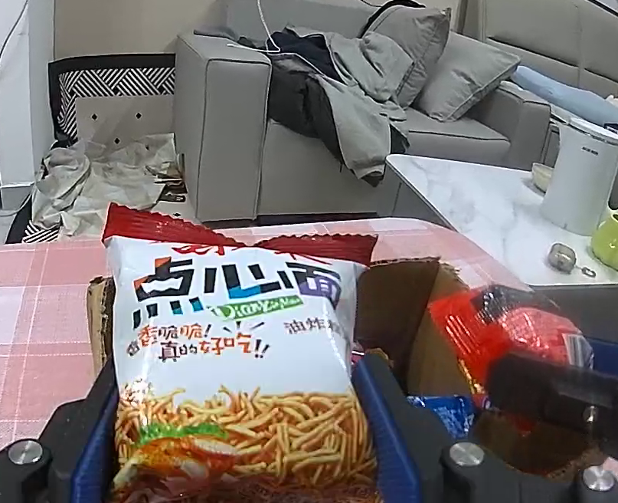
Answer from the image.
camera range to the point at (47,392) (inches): 12.4
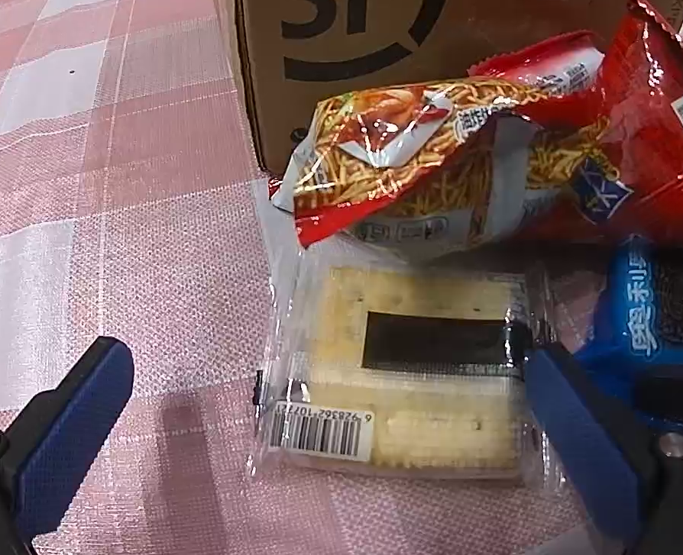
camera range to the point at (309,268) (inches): 6.9
